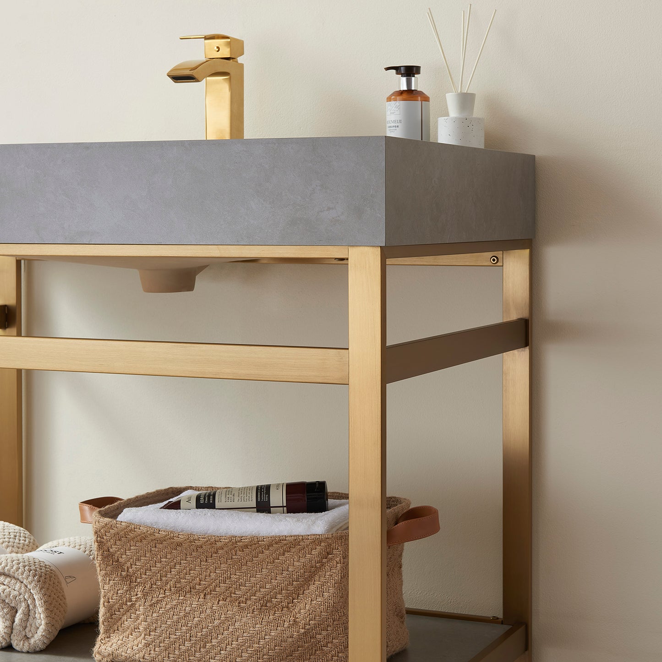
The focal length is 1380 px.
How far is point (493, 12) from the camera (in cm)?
236.4
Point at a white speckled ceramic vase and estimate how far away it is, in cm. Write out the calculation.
Pixel: (461, 122)
Edge pixels: (456, 92), (466, 146)
Size in pixels = sqrt((466 - 456)^2 + (146 - 92)^2) = 55 px
True size ≈ 9.0 cm
Distance from the camera = focal length * true size / size in pixels = 1380 * 9.0 / 55 = 225.8 cm
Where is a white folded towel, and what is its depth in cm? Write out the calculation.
Pixel: (238, 520)
Edge pixels: (117, 517), (347, 522)
Size in pixels = sqrt((347 - 117)^2 + (522 - 517)^2) = 230 px
True size ≈ 34.6 cm
Distance from the camera = focal length * true size / size in pixels = 1380 * 34.6 / 230 = 207.6 cm
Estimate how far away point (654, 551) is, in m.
2.33
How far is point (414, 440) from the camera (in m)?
2.49
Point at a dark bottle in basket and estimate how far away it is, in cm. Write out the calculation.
Pixel: (260, 498)
Edge pixels: (162, 506), (327, 495)
Size in pixels = sqrt((327 - 162)^2 + (506 - 495)^2) = 165 px
True size ≈ 26.2 cm
Distance from the camera = focal length * true size / size in pixels = 1380 * 26.2 / 165 = 219.1 cm
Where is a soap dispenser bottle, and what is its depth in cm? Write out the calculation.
Pixel: (407, 106)
Edge pixels: (404, 65), (410, 138)
Size in pixels = sqrt((410 - 404)^2 + (138 - 65)^2) = 73 px
True size ≈ 11.9 cm
Distance from the camera = focal length * true size / size in pixels = 1380 * 11.9 / 73 = 225.0 cm
